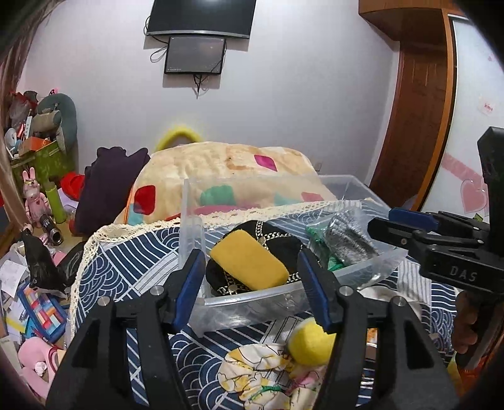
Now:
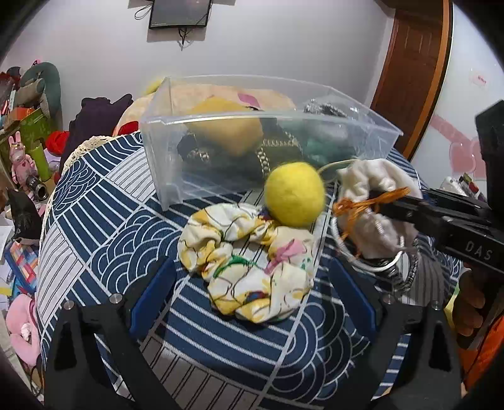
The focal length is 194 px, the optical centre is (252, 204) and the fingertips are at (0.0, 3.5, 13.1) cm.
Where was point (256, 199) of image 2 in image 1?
[280, 328]
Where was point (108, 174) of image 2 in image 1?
[137, 285]
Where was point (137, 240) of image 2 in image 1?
[179, 363]
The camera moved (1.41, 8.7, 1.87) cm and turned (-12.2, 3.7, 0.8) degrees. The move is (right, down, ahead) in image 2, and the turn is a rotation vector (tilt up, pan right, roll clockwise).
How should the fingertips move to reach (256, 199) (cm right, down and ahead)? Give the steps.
Same point in image 1: (280, 328)
Lens distortion: too large to triangulate
Estimated depth ≈ 16.3 cm
Right of the camera = (x - centre x) · depth / focal length = (256 - 252) · 16.3 / 194 = 0.3 cm
Down from the camera = (y - centre y) · depth / focal length = (199 - 204) · 16.3 / 194 = -0.4 cm
Offset = (right, down, depth) - fingertips = (0.3, -0.4, 16.3) - (0.0, 3.5, 13.1) = (0.3, -3.9, 3.2) cm
Between the fingers? no
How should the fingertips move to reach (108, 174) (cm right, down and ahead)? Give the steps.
Same point in image 1: (137, 285)
Lens distortion: too large to triangulate
Estimated depth ≈ 16.7 cm
Right of the camera ≈ -15.6 cm
Down from the camera ≈ -3.2 cm
Offset = (right, down, depth) - fingertips = (-15.6, -3.2, 16.7) - (0.0, 3.5, 13.1) = (-15.6, -6.7, 3.6) cm
Between the fingers? no
